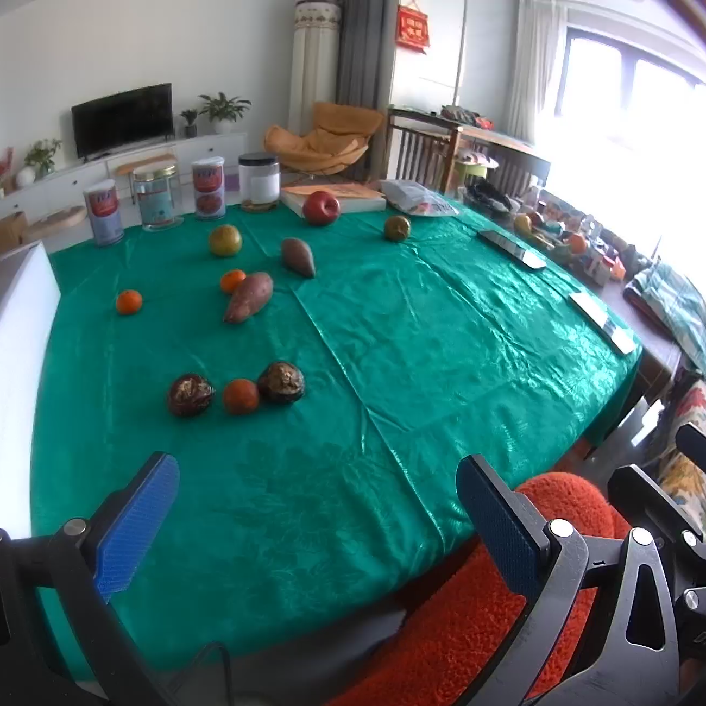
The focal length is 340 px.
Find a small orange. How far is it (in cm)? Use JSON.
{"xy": [241, 396], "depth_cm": 28.1}
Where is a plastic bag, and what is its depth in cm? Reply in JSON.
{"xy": [415, 197], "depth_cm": 66.7}
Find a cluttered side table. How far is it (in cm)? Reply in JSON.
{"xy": [575, 238], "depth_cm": 72.6}
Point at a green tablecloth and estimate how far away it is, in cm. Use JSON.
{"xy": [374, 379], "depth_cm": 33.3}
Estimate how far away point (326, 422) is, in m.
0.29
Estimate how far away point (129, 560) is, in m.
0.07
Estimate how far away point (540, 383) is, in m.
0.34
